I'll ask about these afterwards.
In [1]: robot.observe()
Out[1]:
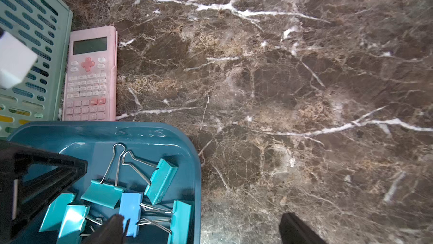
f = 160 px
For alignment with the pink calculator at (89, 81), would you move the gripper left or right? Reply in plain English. left
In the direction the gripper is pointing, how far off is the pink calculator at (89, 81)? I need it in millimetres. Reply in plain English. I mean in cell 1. The pink calculator at (89, 81): 187 millimeters.
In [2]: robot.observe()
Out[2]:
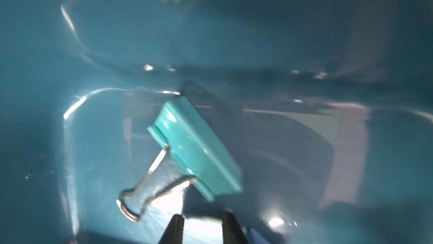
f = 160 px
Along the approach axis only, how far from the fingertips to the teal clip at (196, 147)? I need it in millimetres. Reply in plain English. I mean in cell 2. Roughly 14 millimeters ahead of the tips.
